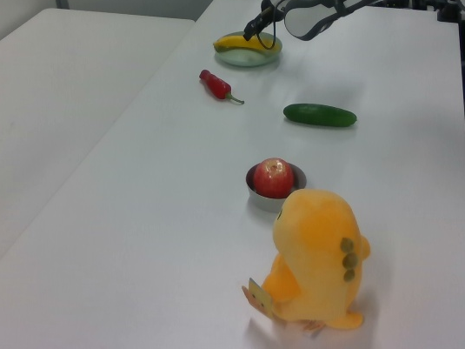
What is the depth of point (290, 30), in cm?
123.1
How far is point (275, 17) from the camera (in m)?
1.386
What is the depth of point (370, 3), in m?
1.089
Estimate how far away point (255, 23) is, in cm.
141.0
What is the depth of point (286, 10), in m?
1.227
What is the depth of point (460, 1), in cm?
94.3
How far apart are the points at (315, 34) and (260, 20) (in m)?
0.239
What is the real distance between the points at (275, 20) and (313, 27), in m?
0.220
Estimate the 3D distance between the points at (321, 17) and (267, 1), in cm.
23.8
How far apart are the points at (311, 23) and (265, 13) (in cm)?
22.7
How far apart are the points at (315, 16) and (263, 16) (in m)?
0.246
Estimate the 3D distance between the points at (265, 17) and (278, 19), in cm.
3.4
